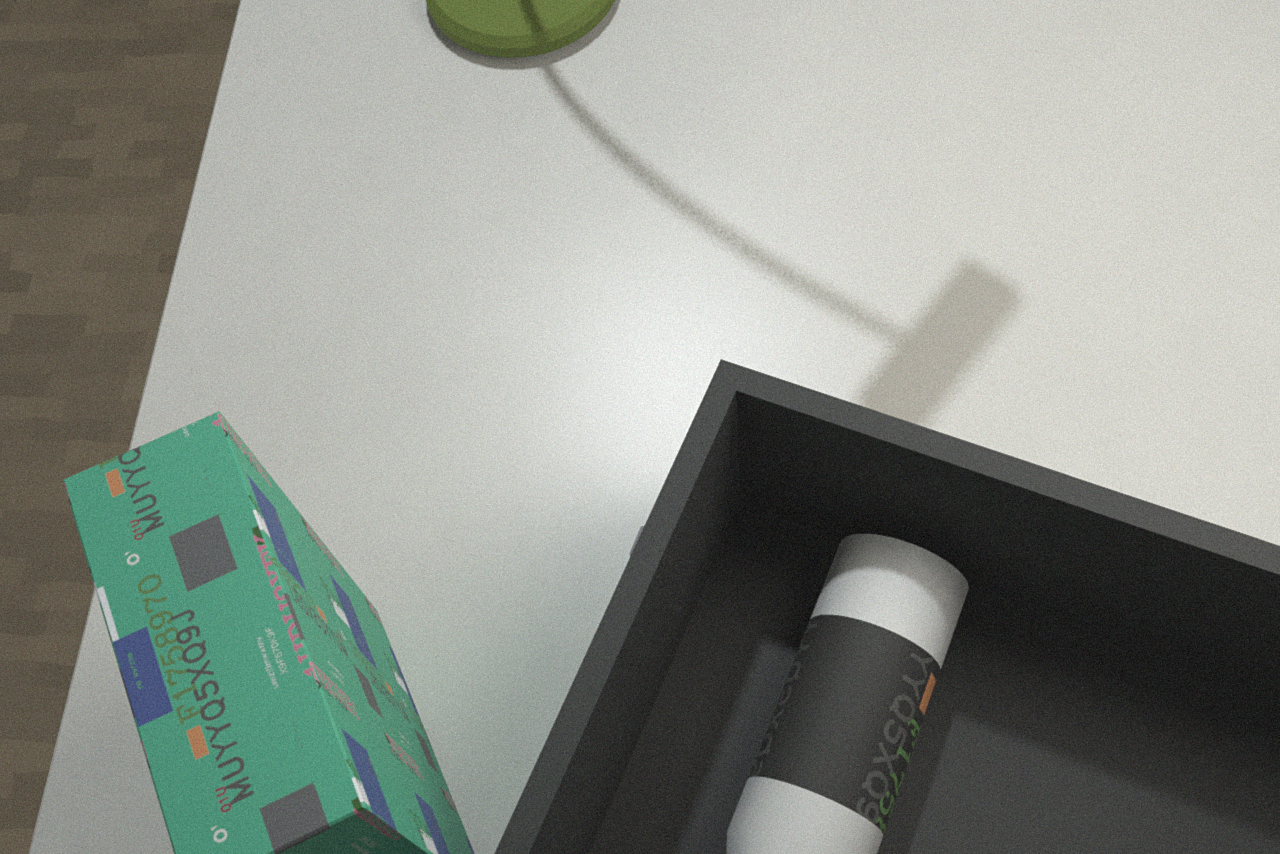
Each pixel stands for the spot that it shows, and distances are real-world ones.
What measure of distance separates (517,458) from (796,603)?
159 millimetres

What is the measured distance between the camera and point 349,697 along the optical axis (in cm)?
46.2

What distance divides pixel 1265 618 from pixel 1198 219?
260 millimetres

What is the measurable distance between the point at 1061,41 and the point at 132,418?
1178 millimetres

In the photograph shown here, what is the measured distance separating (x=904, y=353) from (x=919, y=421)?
0.039 meters

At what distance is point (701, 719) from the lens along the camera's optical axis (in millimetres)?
618

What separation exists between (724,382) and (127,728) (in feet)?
1.085

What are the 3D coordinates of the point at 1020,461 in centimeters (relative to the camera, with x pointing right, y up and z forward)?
(15.0, -1.4, 53.5)

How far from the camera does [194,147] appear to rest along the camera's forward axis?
1.755 metres

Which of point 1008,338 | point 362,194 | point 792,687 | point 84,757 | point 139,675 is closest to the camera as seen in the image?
point 139,675

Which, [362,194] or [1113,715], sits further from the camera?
[362,194]

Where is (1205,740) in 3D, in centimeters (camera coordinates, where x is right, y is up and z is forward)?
(24.8, -13.8, 59.5)

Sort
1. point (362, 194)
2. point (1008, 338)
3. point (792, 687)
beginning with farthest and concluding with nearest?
point (362, 194)
point (1008, 338)
point (792, 687)

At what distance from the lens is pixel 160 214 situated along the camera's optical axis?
171.1cm

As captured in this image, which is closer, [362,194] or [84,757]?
[84,757]

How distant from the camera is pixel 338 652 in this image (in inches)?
19.01

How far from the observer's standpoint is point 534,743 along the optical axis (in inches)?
24.50

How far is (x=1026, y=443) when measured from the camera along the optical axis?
0.668m

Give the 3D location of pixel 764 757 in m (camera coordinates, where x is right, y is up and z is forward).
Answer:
(0.052, -0.137, 0.562)

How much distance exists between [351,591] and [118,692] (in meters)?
0.146

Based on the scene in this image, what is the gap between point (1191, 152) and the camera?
73.6 centimetres

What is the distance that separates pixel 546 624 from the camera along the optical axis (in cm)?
64.7

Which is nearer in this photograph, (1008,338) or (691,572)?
(691,572)
